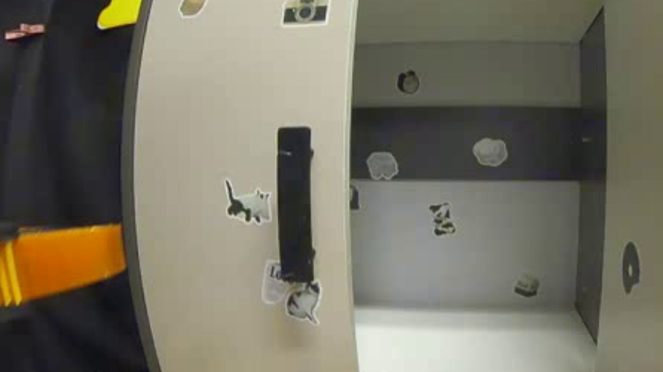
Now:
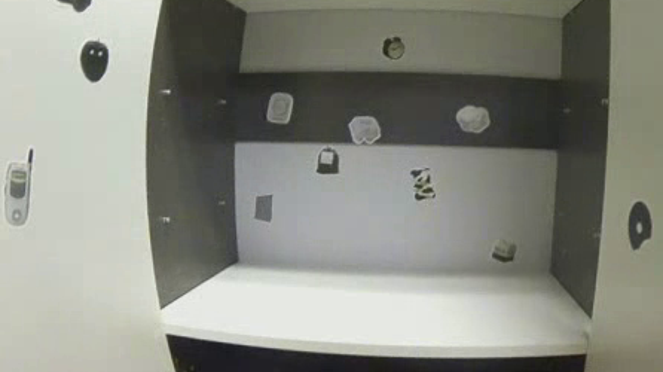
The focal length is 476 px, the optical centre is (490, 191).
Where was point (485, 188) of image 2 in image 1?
[506, 222]
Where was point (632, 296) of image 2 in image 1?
[627, 339]
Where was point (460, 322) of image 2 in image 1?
[475, 359]
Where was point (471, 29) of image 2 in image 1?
[486, 58]
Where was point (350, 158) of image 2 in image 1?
[369, 194]
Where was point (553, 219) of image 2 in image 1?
[577, 252]
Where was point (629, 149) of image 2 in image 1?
[625, 181]
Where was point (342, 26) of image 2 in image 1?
[357, 61]
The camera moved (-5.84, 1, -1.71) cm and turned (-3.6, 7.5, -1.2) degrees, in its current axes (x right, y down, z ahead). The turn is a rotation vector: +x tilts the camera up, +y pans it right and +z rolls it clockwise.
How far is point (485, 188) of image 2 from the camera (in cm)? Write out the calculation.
Match in image 1: (506, 222)
Lens distortion: small
Without the rotation = (506, 222) rotated by (3.6, -7.5, 1.2) degrees = (443, 192)
Parallax in x = 443 - 485 = -42 px
Pixels from centre = 443 - 490 = -47 px
Depth = (focal length · move right - pixels from centre · move ahead) / parallax = (476 · (-5.84) - (-47) · (-1.71)) / (-42) = (-2779.84 - 80.37) / (-42) = -2860.21 / (-42) = 68.1 cm
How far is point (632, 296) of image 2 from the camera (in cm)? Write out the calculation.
Match in image 1: (627, 339)
Lens distortion: too large to triangulate
Depth ≈ 36.3 cm
